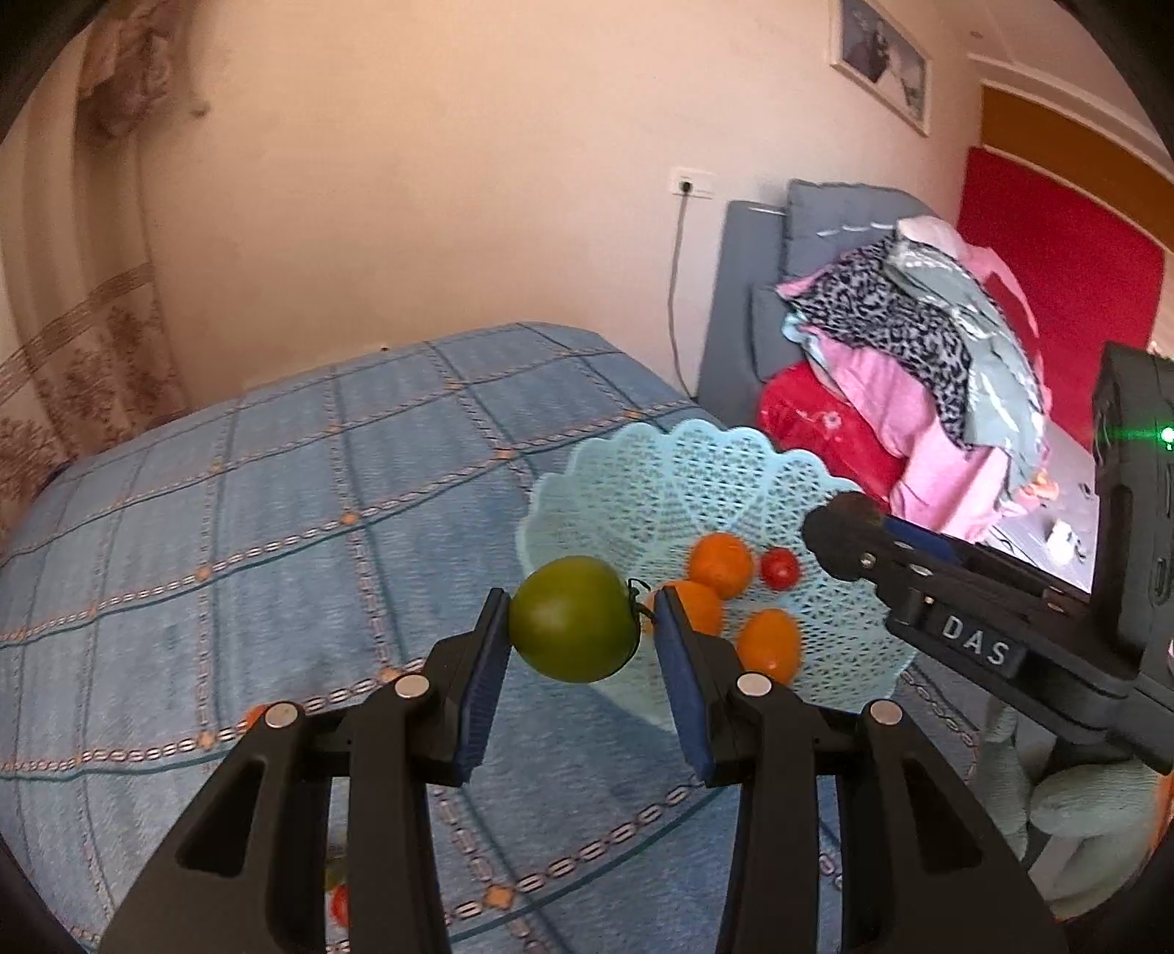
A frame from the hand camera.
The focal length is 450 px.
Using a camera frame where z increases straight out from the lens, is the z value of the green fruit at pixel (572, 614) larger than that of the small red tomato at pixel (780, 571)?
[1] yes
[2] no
[2] no
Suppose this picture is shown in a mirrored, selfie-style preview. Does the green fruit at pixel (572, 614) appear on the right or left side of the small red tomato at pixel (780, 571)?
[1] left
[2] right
[2] right
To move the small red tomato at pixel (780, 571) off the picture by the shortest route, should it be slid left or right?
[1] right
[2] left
[1] right
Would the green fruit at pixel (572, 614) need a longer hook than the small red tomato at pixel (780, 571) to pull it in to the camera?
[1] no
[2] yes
[1] no
